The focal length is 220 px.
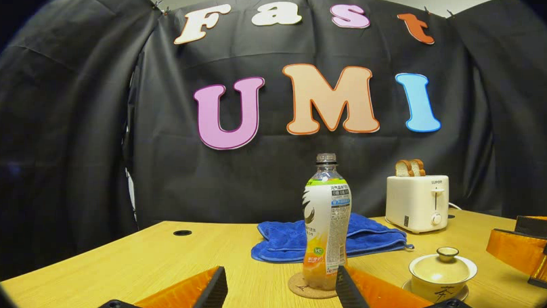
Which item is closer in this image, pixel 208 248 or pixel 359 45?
pixel 208 248

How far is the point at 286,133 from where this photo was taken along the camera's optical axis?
0.74 m

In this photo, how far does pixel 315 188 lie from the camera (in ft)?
0.81

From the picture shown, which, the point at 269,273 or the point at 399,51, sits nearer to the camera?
the point at 269,273

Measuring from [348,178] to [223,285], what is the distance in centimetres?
66.1

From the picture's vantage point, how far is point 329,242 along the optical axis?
0.24 metres

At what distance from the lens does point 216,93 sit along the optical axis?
2.567 feet

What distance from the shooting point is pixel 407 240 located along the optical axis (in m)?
0.39

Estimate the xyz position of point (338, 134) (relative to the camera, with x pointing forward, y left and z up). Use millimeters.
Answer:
(729, -224, 81)

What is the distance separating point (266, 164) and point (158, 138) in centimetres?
43.4

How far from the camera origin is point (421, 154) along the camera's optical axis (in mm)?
676

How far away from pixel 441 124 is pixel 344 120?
17.27 inches

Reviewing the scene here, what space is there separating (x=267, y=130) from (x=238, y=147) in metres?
0.12

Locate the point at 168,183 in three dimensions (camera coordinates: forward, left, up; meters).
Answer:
(0.731, 0.393, -0.116)

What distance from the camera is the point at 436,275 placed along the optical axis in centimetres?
15.8

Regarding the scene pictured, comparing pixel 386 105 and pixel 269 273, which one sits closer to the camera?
pixel 269 273

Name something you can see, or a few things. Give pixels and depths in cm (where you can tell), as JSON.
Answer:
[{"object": "round cork coaster", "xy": [303, 290], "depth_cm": 24.0}, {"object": "pale teacup", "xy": [441, 273], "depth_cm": 16.0}, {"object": "water bottle", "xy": [326, 226]}, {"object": "blue towel", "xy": [371, 236], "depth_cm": 38.8}, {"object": "white toaster", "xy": [416, 202], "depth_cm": 43.2}, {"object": "wooden table", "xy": [121, 267], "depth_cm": 28.5}]

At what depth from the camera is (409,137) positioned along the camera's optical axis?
0.70 m
